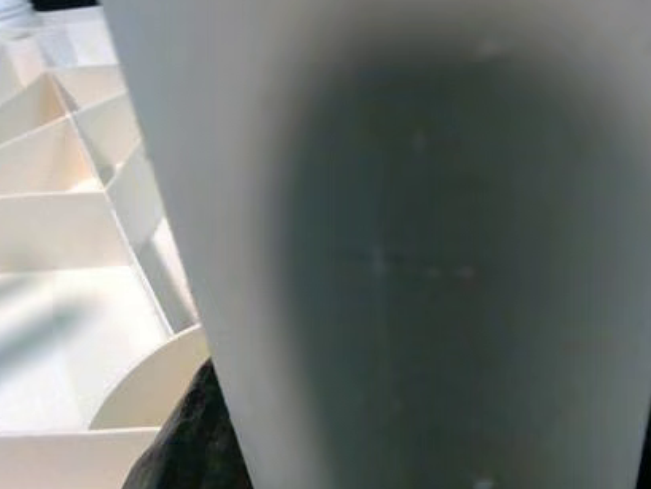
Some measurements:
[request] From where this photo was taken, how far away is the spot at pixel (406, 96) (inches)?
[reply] The depth is 1.8 inches.
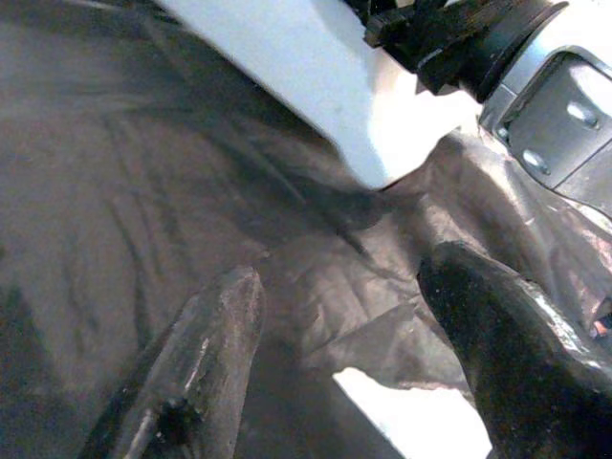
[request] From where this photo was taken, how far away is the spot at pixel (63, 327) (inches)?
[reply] The depth is 5.5 inches.
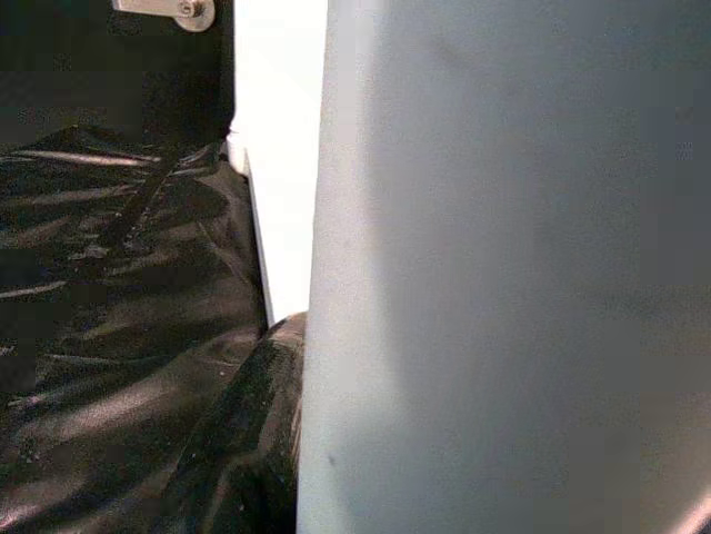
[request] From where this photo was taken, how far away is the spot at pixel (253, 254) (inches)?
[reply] The depth is 13.0 inches.
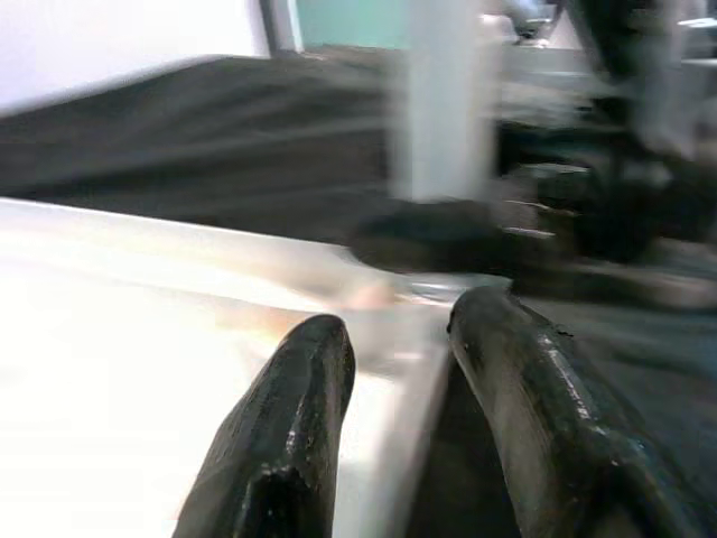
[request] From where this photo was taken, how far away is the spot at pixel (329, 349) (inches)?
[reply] The depth is 3.1 inches.
